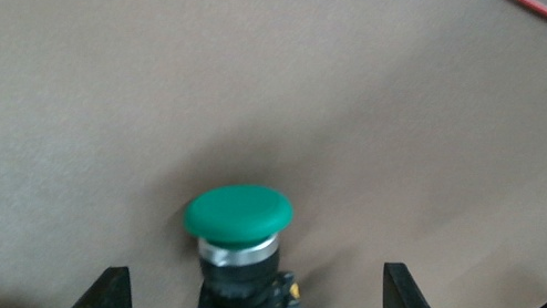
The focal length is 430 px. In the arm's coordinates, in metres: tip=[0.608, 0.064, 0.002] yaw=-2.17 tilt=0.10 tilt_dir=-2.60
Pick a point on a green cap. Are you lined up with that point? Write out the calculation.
Green cap: at (235, 215)
Going straight down, the gripper lands at: (259, 274)
Error right in the picture ≈ -0.008 m
Error up in the picture ≈ 0.030 m
Picture right, in the arm's axes = (cos(yaw), sin(yaw)) = (cos(-2.17), sin(-2.17)) = (-0.564, -0.826)
Picture up, in the arm's axes = (-sin(yaw), cos(yaw)) = (0.826, -0.564)
Move = error right · picture right + error up · picture up = -0.008 · (-0.564, -0.826) + 0.030 · (0.826, -0.564) = (0.029, -0.010) m
New position = tip + move = (0.608, 0.064) + (0.029, -0.010) = (0.637, 0.054) m
Distance to move = √(0.029² + (-0.010)²) = 0.031 m
Lined up (within 0.02 m)? 0.031 ≥ 0.02, so no
